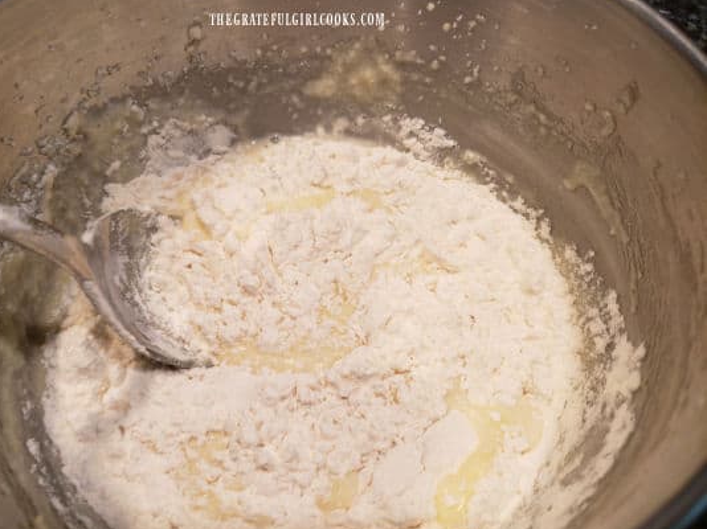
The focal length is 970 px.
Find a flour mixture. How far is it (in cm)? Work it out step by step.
Pixel: (330, 364)
Endpoints: (44, 406), (621, 327)
Size in the image = √((621 − 44)² + (406 − 327)²) = 582 px
Real size ≈ 17.0 cm
Depth = focal length × real size / size in the image = 970 × 17.0 / 582 = 28.3 cm
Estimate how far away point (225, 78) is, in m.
0.325
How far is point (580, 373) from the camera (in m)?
0.279
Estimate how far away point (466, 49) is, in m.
0.312
